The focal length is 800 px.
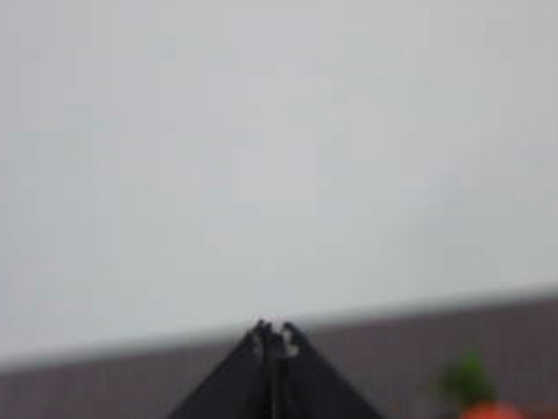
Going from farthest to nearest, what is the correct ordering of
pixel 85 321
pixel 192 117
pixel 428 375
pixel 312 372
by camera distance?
pixel 85 321 → pixel 192 117 → pixel 428 375 → pixel 312 372

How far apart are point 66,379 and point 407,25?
1.625ft

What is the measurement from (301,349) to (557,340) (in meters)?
0.71

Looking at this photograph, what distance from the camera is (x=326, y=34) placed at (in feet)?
2.53

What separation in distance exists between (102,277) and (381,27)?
1.247 feet

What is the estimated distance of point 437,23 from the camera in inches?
30.44

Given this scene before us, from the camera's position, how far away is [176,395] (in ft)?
2.50

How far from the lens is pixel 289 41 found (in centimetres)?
77.3

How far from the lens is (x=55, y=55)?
2.518ft

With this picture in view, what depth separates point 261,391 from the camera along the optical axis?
0.362 ft

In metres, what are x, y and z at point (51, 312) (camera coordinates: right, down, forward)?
(-0.238, 0.108, 0.841)

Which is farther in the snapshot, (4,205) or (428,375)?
(4,205)

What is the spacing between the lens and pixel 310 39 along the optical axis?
773 mm

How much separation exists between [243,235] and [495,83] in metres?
0.29

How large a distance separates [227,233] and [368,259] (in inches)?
5.94

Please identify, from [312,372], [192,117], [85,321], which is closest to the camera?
[312,372]

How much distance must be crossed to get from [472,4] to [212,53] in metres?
0.26

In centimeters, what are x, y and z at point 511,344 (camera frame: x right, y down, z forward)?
(22.3, 12.9, 77.3)

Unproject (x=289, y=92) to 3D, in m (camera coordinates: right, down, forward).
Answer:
(0.010, -0.116, 0.787)

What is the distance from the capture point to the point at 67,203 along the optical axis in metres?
0.81

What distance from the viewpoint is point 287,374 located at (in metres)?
0.11

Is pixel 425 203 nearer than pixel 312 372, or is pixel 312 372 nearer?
pixel 312 372

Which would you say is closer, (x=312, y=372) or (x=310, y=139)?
(x=312, y=372)
